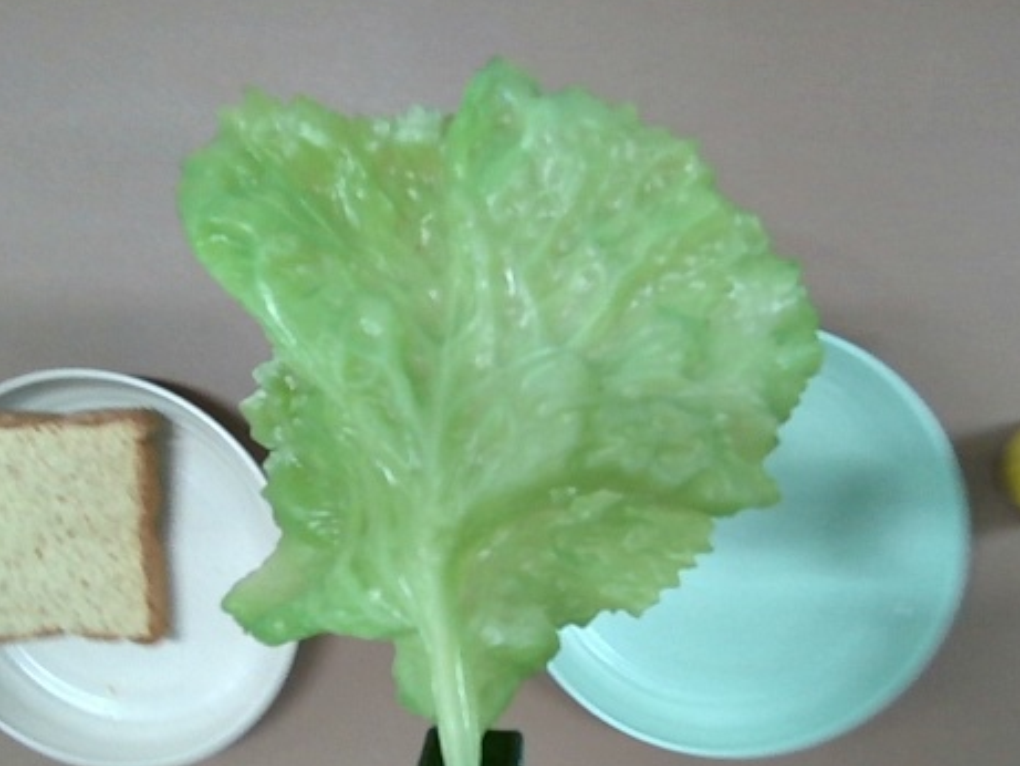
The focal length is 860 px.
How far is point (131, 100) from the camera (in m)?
0.389
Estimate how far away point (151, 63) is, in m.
0.385
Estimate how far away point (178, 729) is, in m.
0.431
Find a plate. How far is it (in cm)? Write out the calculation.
Location: (821, 601)
Edge pixels: (660, 744), (939, 427)
Size in the image = sqrt((939 - 660)^2 + (744 - 427)^2) = 422 px
Real size ≈ 18.6 cm
Distance from the camera = focal length * real size / size in the image = 860 * 18.6 / 422 = 37.9 cm
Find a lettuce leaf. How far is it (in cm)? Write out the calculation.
Location: (545, 355)
Edge pixels: (219, 131), (665, 587)
Size in the image = sqrt((665 - 219)^2 + (587 - 131)^2) = 638 px
Real size ≈ 10.9 cm
Distance from the camera = focal length * real size / size in the image = 860 * 10.9 / 638 = 14.7 cm
